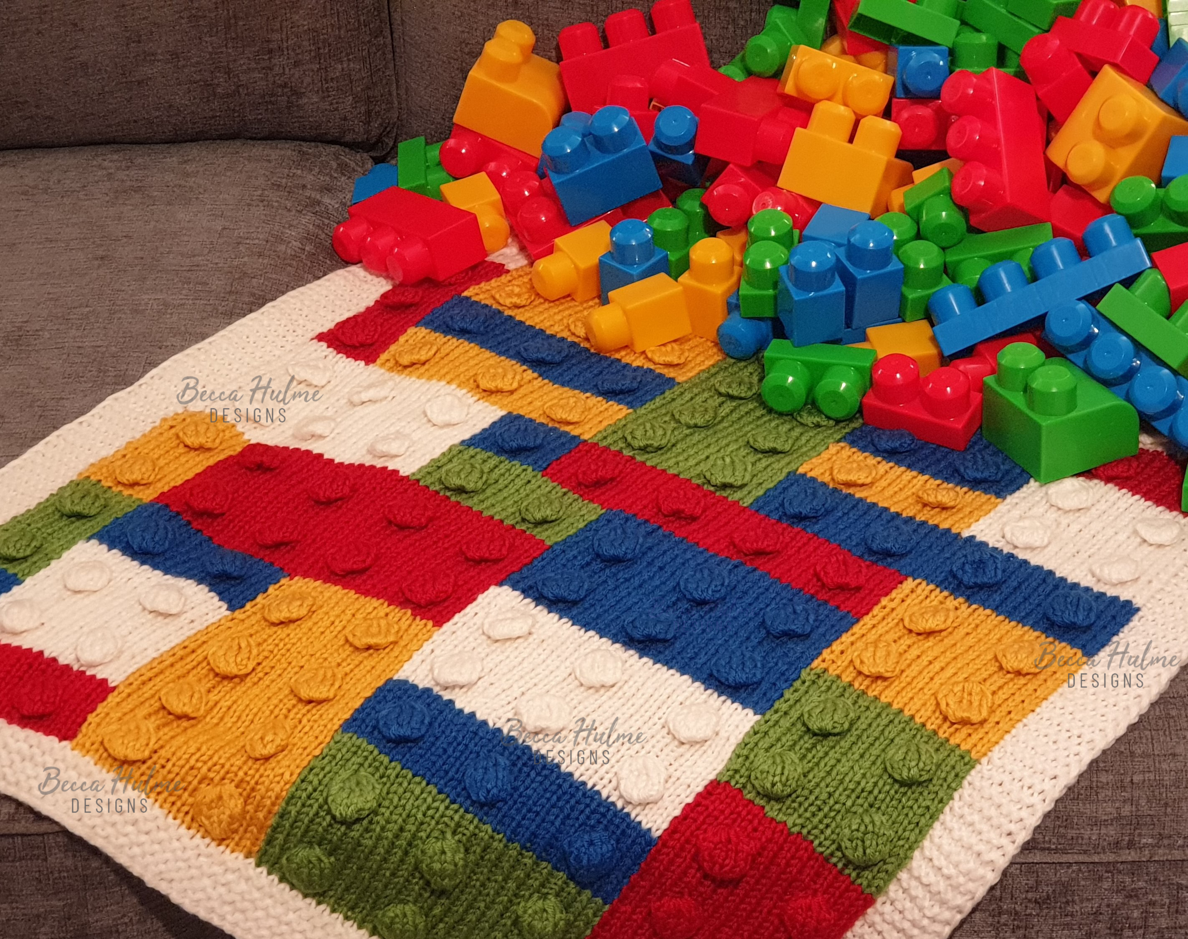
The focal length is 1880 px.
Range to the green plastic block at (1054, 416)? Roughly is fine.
77 centimetres
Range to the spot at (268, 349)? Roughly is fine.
87 centimetres
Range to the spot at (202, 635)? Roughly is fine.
73 centimetres
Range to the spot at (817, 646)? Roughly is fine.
72 centimetres
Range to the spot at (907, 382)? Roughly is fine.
81 centimetres
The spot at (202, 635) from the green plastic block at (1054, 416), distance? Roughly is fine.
36 centimetres
